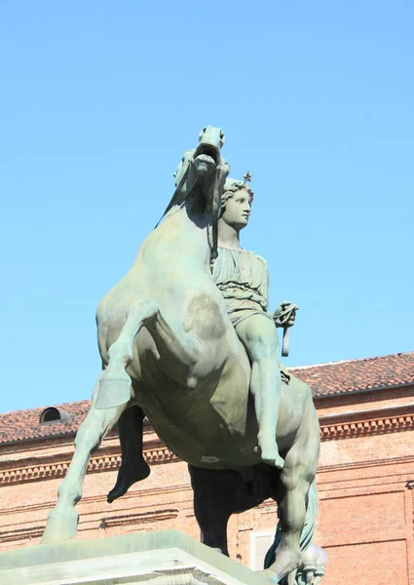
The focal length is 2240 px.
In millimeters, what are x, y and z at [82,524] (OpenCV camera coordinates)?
(-2228, 4134, 40031)

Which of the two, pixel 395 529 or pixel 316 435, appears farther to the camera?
pixel 395 529

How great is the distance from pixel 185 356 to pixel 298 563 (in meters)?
2.09

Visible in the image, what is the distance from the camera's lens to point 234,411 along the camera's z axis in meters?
12.2

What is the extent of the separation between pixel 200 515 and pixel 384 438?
24.9m

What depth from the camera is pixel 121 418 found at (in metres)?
12.4

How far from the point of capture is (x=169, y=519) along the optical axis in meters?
39.0

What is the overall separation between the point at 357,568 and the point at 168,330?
26.1 meters

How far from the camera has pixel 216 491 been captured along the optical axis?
1334 cm

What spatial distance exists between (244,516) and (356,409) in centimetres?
264

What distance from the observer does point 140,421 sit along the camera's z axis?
12.5 meters

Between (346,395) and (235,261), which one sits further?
(346,395)

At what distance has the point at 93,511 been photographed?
131 feet

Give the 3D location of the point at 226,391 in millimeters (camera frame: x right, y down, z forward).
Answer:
(105, 534, 12096)

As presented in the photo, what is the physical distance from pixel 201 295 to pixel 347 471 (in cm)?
2666

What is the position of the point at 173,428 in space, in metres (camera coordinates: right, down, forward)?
(-0.18, 0.73, 12.08)

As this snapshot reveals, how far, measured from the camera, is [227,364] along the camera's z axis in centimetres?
1205

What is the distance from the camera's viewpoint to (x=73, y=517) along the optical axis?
34.6 ft

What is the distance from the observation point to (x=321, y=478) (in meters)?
38.2

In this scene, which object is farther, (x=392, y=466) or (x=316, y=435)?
(x=392, y=466)

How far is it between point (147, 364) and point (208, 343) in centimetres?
37
